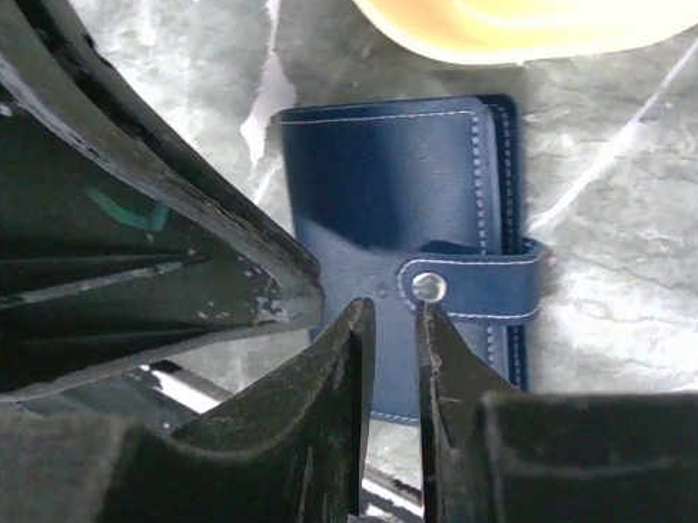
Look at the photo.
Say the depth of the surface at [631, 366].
7.3 in
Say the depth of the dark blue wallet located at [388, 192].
7.4 in
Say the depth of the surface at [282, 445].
2.6 in
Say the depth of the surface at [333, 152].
7.5 in
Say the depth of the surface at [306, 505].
2.8 in
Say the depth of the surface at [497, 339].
7.4 in
